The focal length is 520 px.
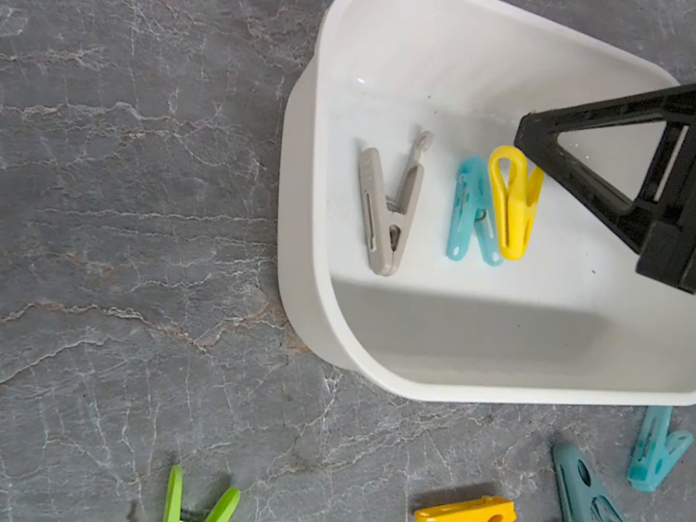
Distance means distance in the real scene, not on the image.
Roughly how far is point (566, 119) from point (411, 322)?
0.369ft

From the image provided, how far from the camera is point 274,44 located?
25.8cm

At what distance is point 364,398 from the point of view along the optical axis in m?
0.256

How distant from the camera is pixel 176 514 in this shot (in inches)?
7.64

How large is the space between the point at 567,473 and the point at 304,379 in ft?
0.524

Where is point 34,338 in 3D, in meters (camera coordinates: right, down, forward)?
(-0.120, 0.028, 0.184)

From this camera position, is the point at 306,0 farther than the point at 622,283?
No

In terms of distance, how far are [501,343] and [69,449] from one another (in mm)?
221

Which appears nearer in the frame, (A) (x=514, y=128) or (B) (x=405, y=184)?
(B) (x=405, y=184)

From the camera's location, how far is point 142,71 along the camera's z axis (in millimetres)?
221

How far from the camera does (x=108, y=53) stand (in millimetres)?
214

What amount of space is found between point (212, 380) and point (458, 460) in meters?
0.137

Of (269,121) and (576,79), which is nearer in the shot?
(269,121)

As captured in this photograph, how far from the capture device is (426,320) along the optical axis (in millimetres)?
278

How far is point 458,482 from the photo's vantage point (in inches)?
10.92

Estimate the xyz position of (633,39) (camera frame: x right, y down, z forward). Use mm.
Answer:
(204, -152, 419)

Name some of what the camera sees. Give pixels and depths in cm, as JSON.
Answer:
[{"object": "yellow clothespin", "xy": [515, 217], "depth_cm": 28.4}, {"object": "storage box", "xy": [468, 338], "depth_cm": 29.1}]

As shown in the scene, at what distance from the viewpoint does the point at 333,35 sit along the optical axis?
0.196 metres
